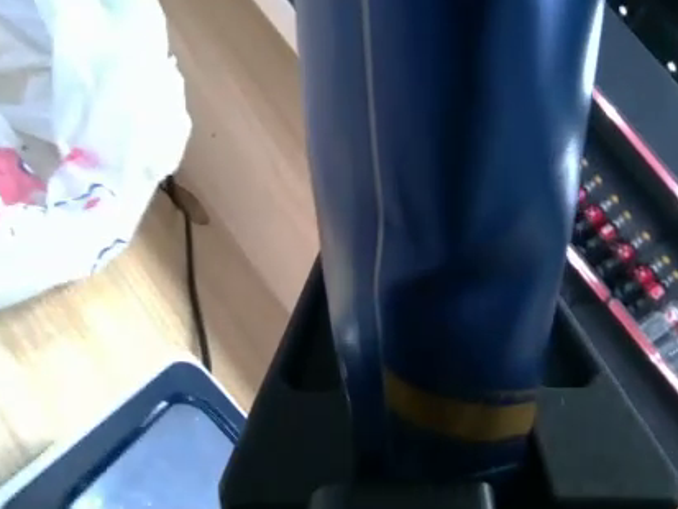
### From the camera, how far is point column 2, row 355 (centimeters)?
roughly 22.8 cm

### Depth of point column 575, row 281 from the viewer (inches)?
roughly 71.7 in

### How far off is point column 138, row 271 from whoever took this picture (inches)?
roughly 13.7 in

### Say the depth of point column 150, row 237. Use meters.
roughly 0.388 m

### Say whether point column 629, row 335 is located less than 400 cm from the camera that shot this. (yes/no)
yes

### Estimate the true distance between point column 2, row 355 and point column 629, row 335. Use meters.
roughly 1.906 m

